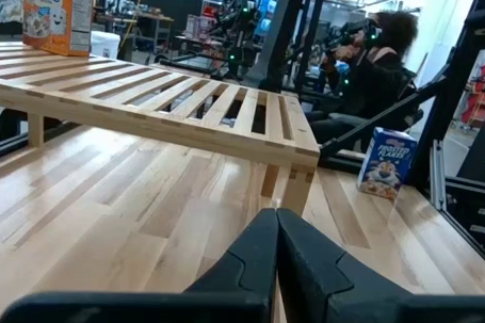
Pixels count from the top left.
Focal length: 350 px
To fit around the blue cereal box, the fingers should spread 78 mm.
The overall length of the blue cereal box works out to 124 mm.
